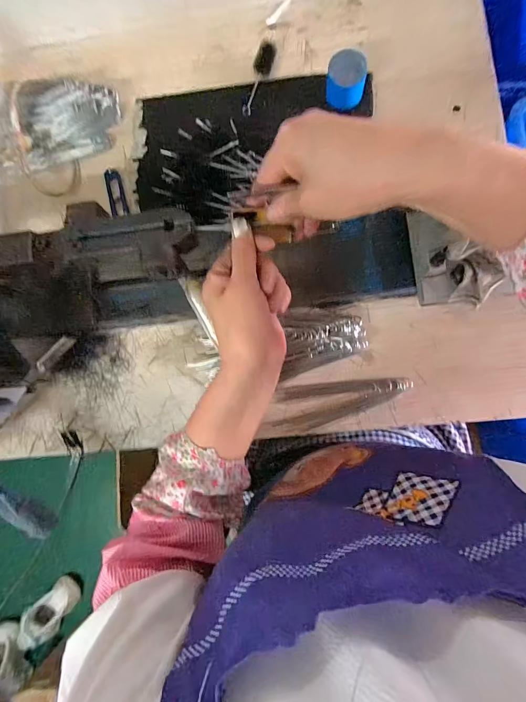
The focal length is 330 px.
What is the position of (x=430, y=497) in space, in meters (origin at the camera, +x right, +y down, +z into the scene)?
(0.114, 0.100, 0.227)

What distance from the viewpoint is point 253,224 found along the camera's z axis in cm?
28.9

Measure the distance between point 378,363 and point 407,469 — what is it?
6.96 inches

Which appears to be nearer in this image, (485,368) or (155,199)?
(485,368)

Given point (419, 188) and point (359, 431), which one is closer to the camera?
point (419, 188)

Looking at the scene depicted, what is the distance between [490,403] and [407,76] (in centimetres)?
44.5

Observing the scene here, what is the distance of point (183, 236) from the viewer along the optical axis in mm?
288

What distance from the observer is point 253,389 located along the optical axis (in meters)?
0.283

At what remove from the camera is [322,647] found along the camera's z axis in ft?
0.507

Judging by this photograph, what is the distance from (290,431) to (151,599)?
228 millimetres

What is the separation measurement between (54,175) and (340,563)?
57.8 centimetres

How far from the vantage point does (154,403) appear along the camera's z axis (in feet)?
1.442

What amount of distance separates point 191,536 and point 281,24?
64.2cm

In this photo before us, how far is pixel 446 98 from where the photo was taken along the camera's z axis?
1.443ft

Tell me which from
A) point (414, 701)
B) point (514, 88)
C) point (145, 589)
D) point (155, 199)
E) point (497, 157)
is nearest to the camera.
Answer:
point (414, 701)

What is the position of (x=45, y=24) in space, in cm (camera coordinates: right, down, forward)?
(-31.1, -46.6, 47.5)

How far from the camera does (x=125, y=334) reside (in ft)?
1.472

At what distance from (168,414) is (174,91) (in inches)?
17.60

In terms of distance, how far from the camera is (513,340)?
396mm

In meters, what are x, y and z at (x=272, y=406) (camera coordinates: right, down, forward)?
(0.012, 0.070, 0.419)

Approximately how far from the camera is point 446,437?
1.436 feet

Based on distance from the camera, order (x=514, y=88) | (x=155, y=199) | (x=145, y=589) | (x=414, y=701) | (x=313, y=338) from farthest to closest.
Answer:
(x=514, y=88)
(x=155, y=199)
(x=313, y=338)
(x=145, y=589)
(x=414, y=701)

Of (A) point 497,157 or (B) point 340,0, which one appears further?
(B) point 340,0
